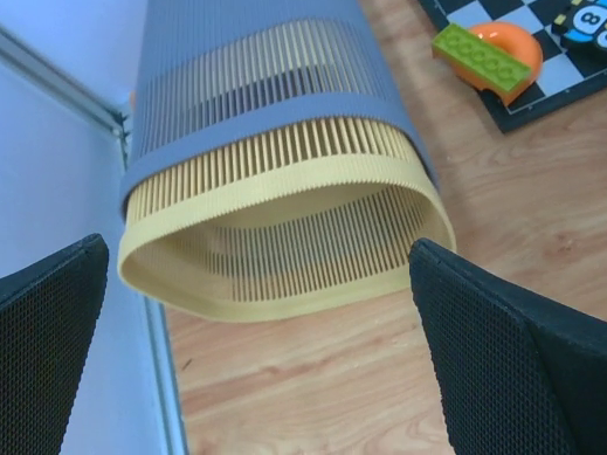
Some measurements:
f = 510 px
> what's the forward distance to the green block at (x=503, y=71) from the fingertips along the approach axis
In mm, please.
Roughly 310 mm.
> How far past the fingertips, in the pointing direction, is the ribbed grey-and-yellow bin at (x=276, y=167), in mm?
Something like 126 mm.
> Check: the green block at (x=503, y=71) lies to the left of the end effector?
no
